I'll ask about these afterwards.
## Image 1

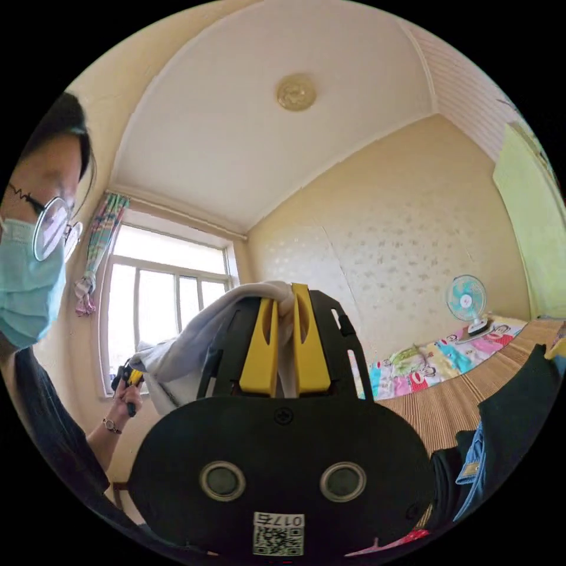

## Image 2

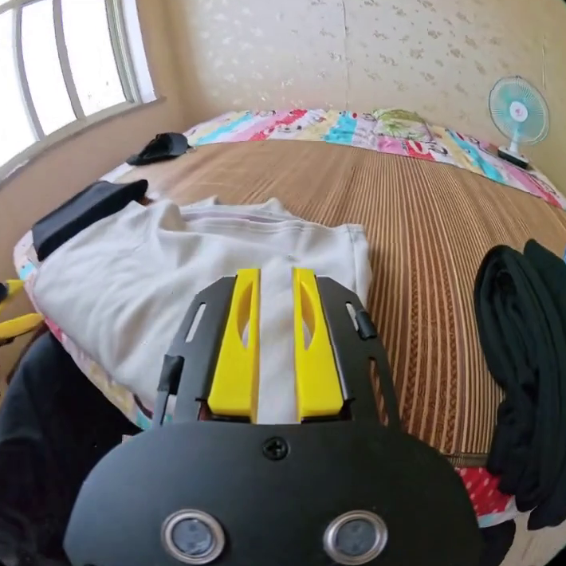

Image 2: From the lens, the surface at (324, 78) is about 1.20m away.
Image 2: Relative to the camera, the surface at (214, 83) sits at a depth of 1.43m.
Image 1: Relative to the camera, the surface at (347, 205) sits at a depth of 2.03m.
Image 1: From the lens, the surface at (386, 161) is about 1.62m away.
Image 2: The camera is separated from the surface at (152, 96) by 1.31m.
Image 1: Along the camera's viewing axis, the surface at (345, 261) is 2.04m out.
